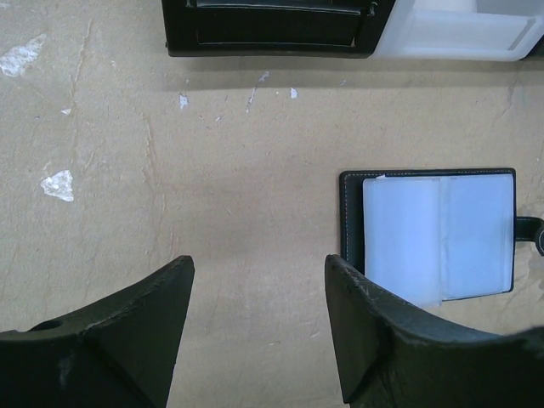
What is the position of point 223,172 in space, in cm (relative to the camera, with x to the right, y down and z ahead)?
(-3.3, -2.1, 20.9)

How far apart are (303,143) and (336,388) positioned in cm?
17.8

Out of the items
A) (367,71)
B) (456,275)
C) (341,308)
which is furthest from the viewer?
(456,275)

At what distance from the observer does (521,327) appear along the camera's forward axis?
0.29m

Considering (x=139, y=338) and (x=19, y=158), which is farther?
(x=19, y=158)

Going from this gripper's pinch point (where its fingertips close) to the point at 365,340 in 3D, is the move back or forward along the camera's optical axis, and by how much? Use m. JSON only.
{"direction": "back", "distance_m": 0.064}

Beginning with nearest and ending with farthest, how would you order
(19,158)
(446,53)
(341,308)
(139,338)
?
(139,338), (341,308), (19,158), (446,53)

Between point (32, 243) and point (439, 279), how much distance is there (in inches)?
10.58

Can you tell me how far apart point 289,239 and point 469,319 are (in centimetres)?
17.3

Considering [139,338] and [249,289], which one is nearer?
[139,338]

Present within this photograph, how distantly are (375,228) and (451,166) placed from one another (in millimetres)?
87

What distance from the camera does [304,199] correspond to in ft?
0.74

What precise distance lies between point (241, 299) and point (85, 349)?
0.520 ft

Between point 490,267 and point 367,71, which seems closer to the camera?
point 367,71

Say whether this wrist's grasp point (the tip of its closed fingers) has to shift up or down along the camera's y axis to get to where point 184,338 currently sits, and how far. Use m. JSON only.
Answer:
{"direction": "down", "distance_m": 0.059}

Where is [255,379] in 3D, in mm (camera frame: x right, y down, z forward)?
(-14, 117, 223)

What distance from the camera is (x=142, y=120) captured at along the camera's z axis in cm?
19.4

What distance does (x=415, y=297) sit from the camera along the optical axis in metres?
0.24

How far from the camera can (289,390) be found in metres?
0.23

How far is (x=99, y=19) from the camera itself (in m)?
0.18

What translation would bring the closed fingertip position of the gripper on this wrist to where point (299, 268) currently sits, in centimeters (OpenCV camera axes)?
(2.4, 1.7, 7.8)

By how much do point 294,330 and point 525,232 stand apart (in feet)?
0.68

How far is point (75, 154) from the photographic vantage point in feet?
0.61

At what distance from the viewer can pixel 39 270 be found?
184mm

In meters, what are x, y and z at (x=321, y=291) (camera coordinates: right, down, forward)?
(0.032, 0.059, 0.232)

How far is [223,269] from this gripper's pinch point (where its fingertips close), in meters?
0.07

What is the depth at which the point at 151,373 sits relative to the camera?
0.10 m
